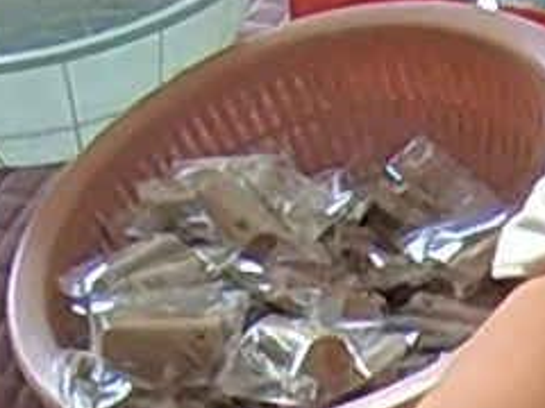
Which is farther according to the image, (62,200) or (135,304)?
(62,200)

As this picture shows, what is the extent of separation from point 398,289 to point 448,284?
2.4cm

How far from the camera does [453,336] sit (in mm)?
592

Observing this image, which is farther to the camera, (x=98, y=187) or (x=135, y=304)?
(x=98, y=187)

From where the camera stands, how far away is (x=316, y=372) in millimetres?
509

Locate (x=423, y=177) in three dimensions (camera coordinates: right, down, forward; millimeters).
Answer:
(76, -13, 664)

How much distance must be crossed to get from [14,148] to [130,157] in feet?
0.34

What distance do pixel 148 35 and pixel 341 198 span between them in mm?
151

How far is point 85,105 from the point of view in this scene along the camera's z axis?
2.366ft

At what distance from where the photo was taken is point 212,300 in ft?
1.84

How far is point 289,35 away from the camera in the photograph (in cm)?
68.6

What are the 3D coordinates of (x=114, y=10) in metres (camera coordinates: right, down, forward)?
(-0.114, -0.141, 0.924)

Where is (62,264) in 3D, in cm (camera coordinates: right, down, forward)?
(-10.6, 3.1, 64.2)

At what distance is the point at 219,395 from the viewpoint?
53.6 cm

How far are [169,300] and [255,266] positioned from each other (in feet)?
0.13

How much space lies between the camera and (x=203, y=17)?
72.4 centimetres

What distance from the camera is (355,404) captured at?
492 mm

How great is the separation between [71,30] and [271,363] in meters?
0.46

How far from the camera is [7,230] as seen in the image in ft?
2.41

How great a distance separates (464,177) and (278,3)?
290mm
